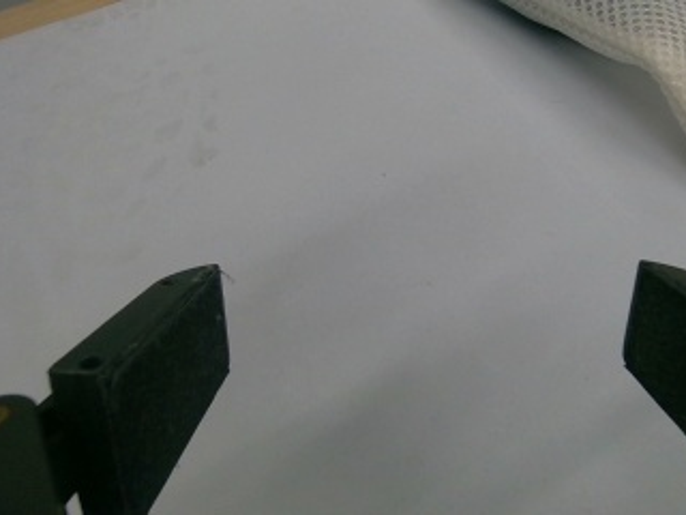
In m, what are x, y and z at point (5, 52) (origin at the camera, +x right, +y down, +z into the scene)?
(-0.199, -0.122, 0.290)

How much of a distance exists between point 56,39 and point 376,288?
266mm

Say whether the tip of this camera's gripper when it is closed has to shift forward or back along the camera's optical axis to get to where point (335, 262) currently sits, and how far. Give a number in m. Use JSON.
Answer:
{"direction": "forward", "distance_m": 0.052}

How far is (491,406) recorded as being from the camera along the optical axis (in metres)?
0.128

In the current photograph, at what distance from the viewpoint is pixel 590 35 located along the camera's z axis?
0.586 feet

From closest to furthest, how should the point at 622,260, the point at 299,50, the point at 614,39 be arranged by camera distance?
1. the point at 622,260
2. the point at 614,39
3. the point at 299,50

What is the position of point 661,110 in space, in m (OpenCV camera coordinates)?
(0.131, -0.060, 0.180)

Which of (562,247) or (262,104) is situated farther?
(262,104)

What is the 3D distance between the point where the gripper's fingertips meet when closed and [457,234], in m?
0.057

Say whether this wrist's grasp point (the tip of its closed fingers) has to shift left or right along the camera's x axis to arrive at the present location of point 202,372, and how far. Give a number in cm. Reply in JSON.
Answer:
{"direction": "left", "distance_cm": 4.4}

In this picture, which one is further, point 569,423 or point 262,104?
point 262,104

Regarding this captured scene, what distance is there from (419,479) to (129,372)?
0.086 metres

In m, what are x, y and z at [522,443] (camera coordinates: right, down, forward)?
(0.048, 0.050, 0.121)

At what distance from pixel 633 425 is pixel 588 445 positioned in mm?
14

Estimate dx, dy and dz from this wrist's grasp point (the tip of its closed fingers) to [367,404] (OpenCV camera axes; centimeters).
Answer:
(-1.1, 3.5, 2.2)

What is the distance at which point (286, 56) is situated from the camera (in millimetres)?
242

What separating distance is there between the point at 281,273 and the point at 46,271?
0.308ft

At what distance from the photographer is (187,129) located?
0.221m

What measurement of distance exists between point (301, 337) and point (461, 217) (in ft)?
0.233

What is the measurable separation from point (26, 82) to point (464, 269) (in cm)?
26.2

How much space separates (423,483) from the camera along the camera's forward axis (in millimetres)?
120

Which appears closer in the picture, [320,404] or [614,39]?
[320,404]

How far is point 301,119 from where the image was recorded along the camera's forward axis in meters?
0.212

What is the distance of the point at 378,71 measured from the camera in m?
0.223

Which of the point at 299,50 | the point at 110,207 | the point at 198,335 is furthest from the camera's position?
the point at 299,50

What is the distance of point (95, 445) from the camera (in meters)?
0.063

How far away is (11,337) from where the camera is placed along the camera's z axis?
171 millimetres
